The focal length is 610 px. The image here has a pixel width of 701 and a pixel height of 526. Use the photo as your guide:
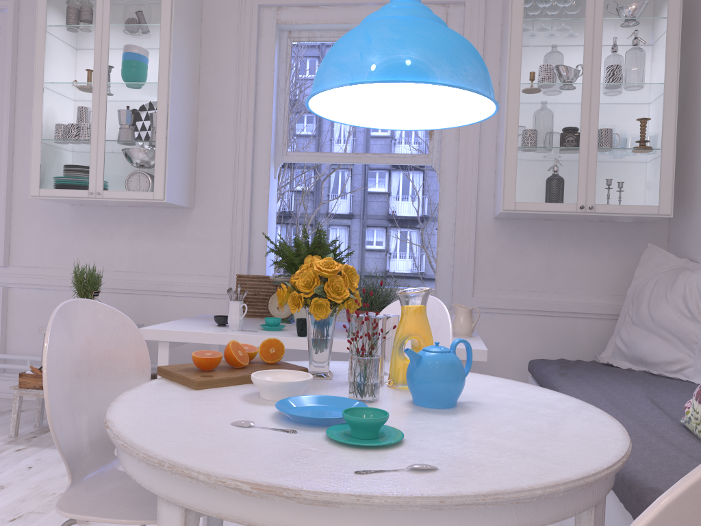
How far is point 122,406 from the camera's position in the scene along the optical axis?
4.24ft

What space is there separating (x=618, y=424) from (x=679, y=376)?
1.72 meters

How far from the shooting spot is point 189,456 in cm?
99

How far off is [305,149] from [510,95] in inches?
51.3

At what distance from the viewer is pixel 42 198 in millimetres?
3479

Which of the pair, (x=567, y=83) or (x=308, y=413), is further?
(x=567, y=83)

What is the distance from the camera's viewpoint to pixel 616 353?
3104mm

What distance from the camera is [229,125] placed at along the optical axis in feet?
12.1

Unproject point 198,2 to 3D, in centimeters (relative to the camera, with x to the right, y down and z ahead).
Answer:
(-92, -157, 365)

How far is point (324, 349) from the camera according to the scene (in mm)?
1670

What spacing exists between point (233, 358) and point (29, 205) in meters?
2.90

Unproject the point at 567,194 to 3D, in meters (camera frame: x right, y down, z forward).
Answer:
(1.08, -0.34, 3.03)

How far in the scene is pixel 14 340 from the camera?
12.8 feet

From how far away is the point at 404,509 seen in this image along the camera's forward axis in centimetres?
87

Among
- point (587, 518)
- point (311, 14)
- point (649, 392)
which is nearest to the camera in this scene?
point (587, 518)

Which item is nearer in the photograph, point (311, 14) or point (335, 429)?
point (335, 429)

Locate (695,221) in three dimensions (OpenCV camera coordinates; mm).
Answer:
(1702, -204, 2993)

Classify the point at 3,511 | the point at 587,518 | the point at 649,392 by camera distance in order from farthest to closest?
the point at 649,392 > the point at 3,511 > the point at 587,518

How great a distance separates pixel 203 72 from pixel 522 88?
1903 mm

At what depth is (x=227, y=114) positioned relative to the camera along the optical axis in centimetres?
369

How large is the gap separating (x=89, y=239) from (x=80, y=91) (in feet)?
3.02

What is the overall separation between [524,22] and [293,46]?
4.71 feet

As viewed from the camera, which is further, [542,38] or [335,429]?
[542,38]
